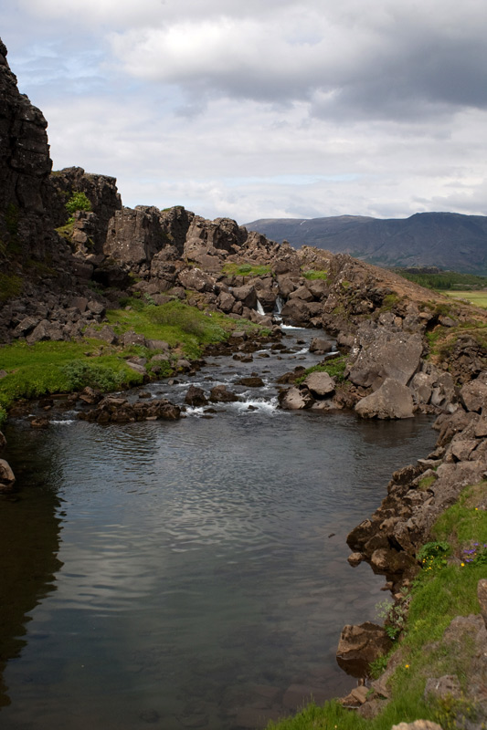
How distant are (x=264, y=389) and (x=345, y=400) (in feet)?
26.3

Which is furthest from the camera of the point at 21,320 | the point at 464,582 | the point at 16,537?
the point at 21,320

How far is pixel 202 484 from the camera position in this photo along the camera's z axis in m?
28.8

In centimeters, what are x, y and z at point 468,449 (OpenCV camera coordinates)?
(935, 352, 2300)

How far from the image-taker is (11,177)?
67938 millimetres

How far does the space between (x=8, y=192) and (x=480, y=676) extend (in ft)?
235

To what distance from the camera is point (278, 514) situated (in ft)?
81.7

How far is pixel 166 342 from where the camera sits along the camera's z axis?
64500 millimetres

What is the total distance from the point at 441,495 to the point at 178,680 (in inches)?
440

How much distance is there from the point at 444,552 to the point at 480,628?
5619 mm

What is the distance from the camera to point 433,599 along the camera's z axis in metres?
14.6

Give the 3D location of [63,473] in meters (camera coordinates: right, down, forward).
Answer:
(-9.75, 5.87, 29.95)

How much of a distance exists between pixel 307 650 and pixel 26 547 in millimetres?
11829

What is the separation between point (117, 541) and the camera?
22141mm

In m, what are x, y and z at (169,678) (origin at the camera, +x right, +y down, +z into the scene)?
(-1.91, 8.11, 14.28)

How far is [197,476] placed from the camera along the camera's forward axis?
2995cm

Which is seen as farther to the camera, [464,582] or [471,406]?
[471,406]

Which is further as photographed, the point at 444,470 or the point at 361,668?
the point at 444,470

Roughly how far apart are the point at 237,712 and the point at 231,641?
2817mm

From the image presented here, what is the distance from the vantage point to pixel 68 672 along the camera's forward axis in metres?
14.5

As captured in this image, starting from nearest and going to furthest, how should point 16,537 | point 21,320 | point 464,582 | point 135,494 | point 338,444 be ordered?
1. point 464,582
2. point 16,537
3. point 135,494
4. point 338,444
5. point 21,320

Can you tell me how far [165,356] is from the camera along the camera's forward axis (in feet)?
194

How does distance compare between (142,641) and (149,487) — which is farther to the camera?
(149,487)
